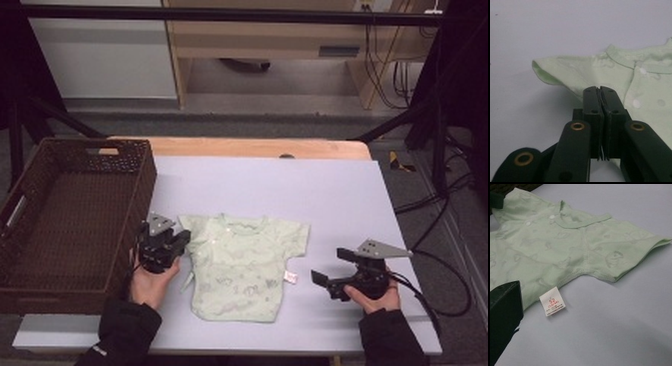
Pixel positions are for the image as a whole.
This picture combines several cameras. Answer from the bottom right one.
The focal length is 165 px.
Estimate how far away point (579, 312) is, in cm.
15.1
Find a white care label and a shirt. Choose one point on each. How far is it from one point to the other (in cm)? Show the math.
White care label: pixel (553, 301), depth ≈ 16.3 cm
Shirt: pixel (538, 249), depth ≈ 22.6 cm
Gap across the image ≈ 7.0 cm
Depth gap = 22.6 − 16.3 = 6.3 cm
Total distance = √(gap across the image² + depth gap²) = √(7.0² + 6.3²) = 9.4 cm
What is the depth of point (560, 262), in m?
0.200
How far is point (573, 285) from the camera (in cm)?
17.5
